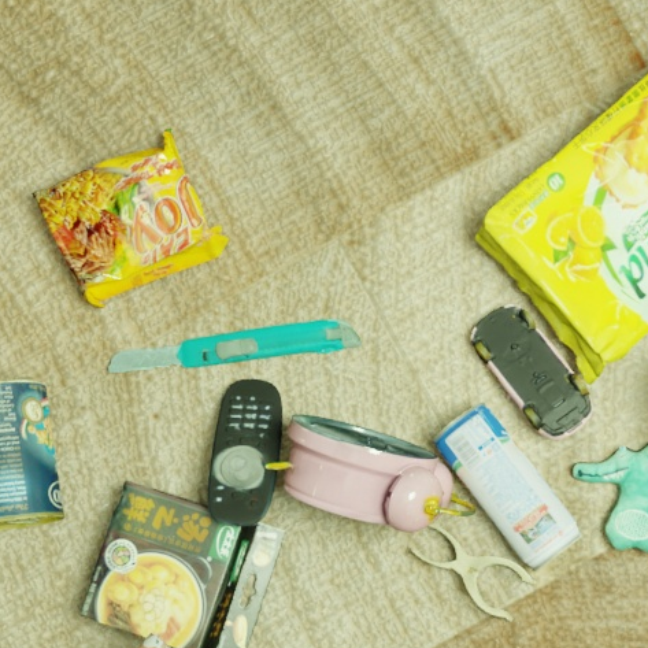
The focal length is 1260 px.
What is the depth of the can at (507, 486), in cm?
100.1
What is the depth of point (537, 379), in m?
0.998
